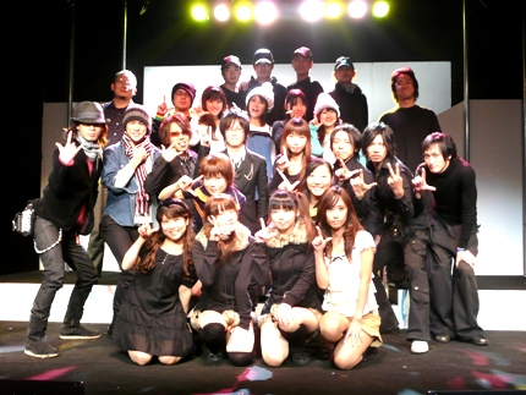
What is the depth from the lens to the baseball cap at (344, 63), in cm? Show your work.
Edge pixels: (334, 67), (354, 67)
True size parallel to the image plane ≈ 18.7 cm
Size in pixels = 354 - 334 = 20 px
Focal length ≈ 730 px
Distance = focal length * true size / size in pixels = 730 * 18.7 / 20 = 682.5 cm
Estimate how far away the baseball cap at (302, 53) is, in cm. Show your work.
Edge pixels: (292, 53), (312, 55)
True size parallel to the image plane ≈ 18.2 cm
Size in pixels = sqrt((312 - 292)^2 + (55 - 53)^2) = 20 px
Distance = focal length * true size / size in pixels = 730 * 18.2 / 20 = 664.3 cm
